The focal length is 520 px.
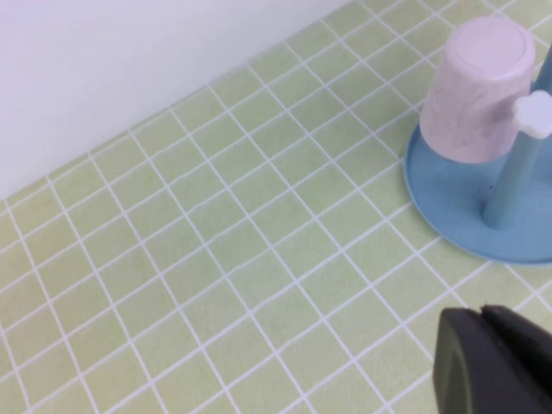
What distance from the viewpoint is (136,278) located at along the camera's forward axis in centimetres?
50.5

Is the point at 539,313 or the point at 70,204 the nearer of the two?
the point at 539,313

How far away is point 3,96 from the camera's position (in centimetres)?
47.3

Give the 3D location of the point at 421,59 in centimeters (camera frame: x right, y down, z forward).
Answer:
(15.1, -16.1, 55.6)

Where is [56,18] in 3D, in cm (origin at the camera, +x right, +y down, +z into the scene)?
(-18.7, -16.4, 44.8)

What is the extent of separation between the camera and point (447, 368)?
0.11m

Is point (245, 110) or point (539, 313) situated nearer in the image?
point (539, 313)

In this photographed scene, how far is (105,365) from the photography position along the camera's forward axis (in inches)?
18.41

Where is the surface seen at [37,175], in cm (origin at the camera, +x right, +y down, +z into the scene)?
(-25.8, -3.9, 56.9)

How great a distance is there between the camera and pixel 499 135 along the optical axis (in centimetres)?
39.9

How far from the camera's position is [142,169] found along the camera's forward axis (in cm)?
56.8

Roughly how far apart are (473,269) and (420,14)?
31.3 cm

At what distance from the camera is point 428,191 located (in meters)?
0.47

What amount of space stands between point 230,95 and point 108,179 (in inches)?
6.46

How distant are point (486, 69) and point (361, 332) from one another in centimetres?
22.0

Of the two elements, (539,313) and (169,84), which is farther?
(169,84)

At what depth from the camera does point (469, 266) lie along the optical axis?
431mm

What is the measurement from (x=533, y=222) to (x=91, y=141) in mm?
443

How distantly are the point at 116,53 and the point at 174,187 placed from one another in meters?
0.14

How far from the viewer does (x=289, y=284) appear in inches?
18.50

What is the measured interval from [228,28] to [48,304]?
0.34 meters
